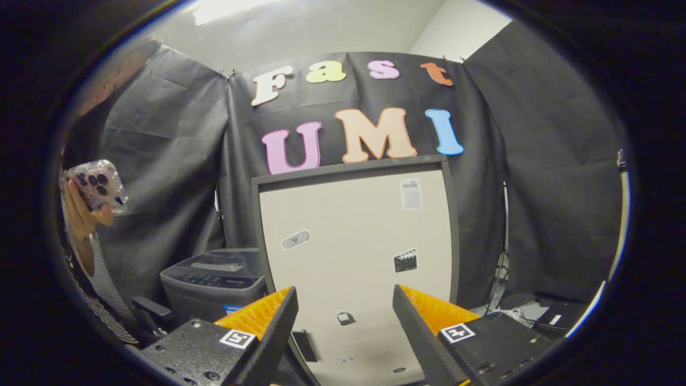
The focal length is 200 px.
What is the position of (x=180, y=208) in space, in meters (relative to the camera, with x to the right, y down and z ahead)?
(-0.693, 0.055, 0.625)

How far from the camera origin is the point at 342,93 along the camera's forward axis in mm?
784

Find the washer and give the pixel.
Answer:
[212,282]

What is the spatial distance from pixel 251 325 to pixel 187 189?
867 millimetres

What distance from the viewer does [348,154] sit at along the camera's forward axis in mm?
734

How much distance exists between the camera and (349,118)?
0.753m

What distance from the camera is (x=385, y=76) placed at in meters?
0.795

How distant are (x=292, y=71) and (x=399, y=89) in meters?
0.552

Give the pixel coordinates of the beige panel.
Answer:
(360, 237)

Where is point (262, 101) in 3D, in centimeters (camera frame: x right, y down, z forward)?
(-38.9, -52.3, 81.1)

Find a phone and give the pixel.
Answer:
(98, 186)

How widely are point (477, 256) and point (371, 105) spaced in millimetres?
854

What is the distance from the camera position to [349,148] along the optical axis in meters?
0.736

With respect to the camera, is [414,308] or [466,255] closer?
[414,308]

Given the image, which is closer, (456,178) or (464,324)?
(464,324)

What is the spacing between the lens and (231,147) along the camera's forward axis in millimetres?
810

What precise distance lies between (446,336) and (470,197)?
0.779 m

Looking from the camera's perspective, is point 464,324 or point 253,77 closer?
point 464,324

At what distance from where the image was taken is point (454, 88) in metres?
0.772

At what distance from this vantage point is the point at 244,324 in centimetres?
7.6
